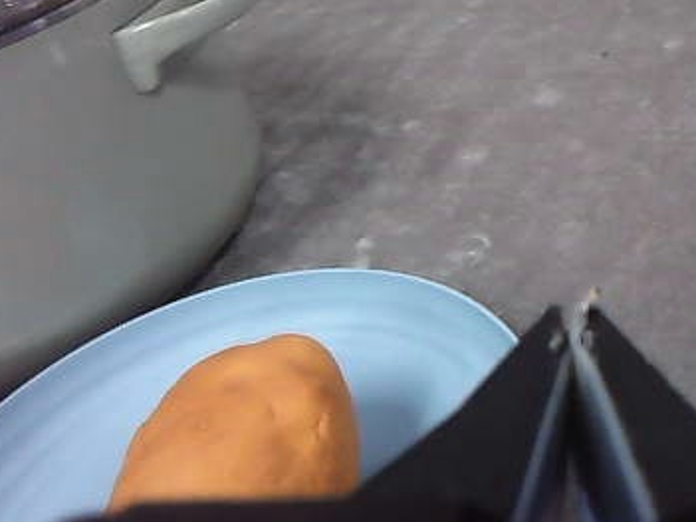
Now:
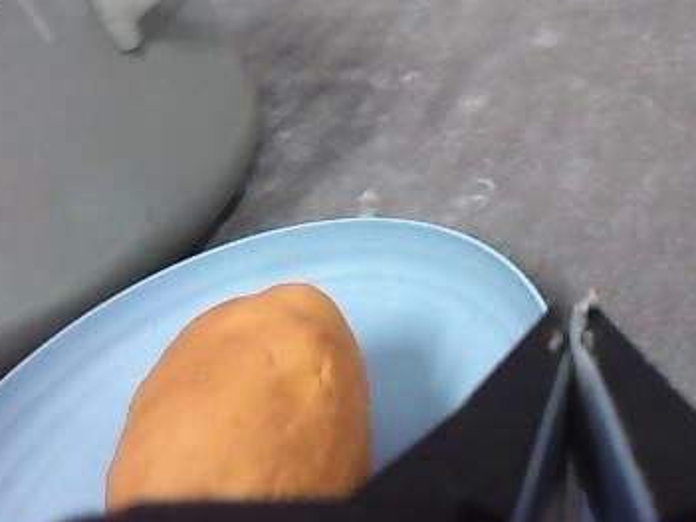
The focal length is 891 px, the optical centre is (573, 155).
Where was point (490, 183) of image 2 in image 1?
[486, 239]
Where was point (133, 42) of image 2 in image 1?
[152, 84]
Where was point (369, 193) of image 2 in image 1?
[366, 241]
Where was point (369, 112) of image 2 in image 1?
[369, 158]
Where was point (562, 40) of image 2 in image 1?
[562, 101]
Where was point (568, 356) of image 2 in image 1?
on the gripper
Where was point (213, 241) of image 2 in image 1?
[209, 278]
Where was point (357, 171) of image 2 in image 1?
[355, 217]
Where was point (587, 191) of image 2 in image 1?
[581, 255]
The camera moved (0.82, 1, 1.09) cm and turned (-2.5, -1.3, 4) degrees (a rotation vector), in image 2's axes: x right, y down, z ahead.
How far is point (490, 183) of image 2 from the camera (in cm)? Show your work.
Same point in image 1: (486, 239)
Lens distortion: small
Without the rotation = (486, 239) rotated by (2.5, 1.3, -4) degrees = (511, 205)
Shift in y = 205 - 183 = 22 px
Pixels from centre = 205 - 155 = 50 px
Depth = (focal length · move down - pixels from centre · move ahead) / shift = (891 · 1 - 50 · 1.09) / 22 = (891 - 54.5) / 22 = 836.5 / 22 = 38.0 cm
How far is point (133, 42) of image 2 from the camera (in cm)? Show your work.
Same point in image 1: (152, 84)
Lens distortion: small
Without the rotation = (152, 84) rotated by (2.5, 1.3, -4) degrees = (170, 74)
Shift in x = 170 - 133 = 37 px
Pixels from centre = 170 - 573 = -403 px
Depth = (focal length · move right - pixels from centre · move ahead) / shift = (891 · 0.82 - (-403) · 1.09) / 37 = (730.62 - (-439.27)) / 37 = 1169.89 / 37 = 31.6 cm
